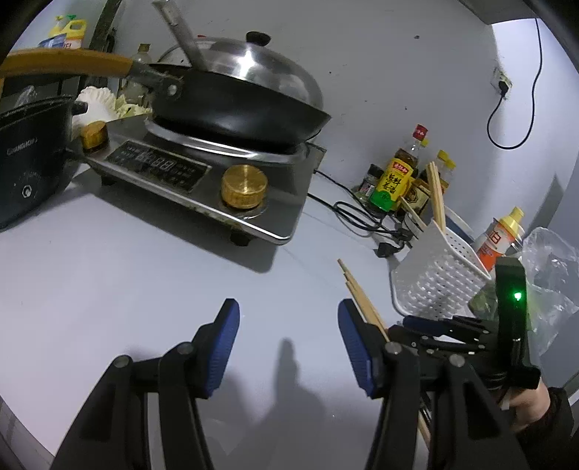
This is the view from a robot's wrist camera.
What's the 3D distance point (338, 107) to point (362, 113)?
About 2.7 inches.
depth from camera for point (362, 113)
Close to 20.9 inches.
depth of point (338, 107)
It's 21.0 inches away.
